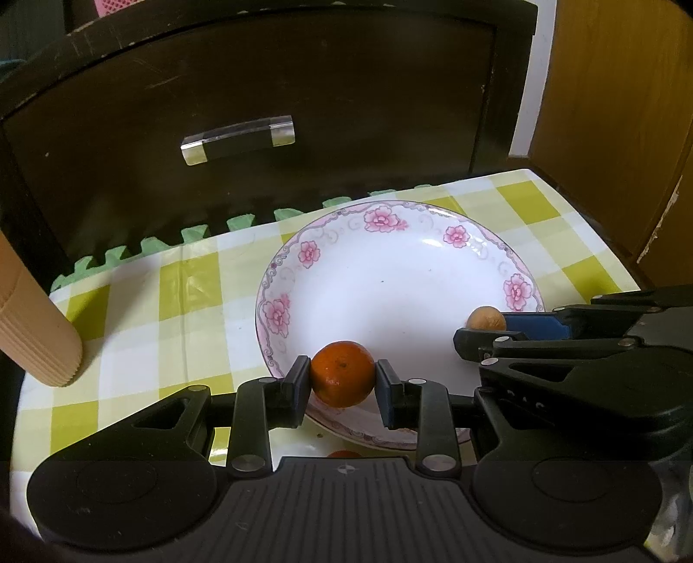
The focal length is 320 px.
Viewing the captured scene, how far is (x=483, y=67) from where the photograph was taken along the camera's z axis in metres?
0.23

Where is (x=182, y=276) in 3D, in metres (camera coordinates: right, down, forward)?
(-0.137, -0.013, 0.249)

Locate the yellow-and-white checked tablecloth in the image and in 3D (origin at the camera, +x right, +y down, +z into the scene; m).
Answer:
(173,312), at (-0.134, 0.016, 0.228)

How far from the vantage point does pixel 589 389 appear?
2.60 inches

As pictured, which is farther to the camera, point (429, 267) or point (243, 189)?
point (243, 189)

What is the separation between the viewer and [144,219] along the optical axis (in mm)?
263

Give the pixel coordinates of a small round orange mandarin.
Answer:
(342, 379)

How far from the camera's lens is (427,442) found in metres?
0.07

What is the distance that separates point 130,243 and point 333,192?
21.5 cm

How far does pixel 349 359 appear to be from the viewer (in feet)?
0.47

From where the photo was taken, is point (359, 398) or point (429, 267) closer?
point (359, 398)

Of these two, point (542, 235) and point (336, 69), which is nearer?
point (336, 69)

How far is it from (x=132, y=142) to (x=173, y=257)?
0.11 m

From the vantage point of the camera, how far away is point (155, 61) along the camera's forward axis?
0.16 meters

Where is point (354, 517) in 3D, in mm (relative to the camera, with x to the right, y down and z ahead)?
(1, 39, 46)

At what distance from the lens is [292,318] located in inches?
8.18

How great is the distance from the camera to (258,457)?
0.209ft

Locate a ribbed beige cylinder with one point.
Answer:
(39, 329)

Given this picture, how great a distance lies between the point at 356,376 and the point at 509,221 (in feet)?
0.77

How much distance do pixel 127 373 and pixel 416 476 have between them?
0.22 m
